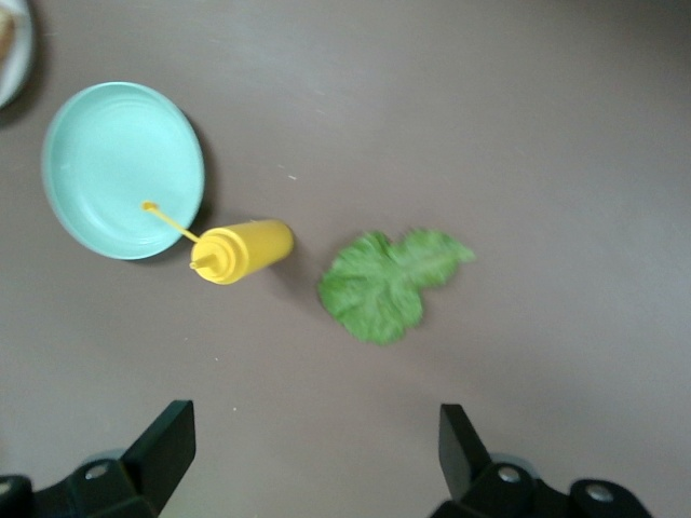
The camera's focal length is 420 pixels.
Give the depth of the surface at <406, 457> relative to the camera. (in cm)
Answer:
49.3 centimetres
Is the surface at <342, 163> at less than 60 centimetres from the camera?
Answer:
Yep
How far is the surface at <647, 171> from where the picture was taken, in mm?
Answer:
410 millimetres
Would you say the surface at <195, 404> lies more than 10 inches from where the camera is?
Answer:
Yep
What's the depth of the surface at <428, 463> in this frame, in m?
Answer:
0.490 metres
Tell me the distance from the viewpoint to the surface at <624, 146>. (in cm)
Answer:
41.0 centimetres
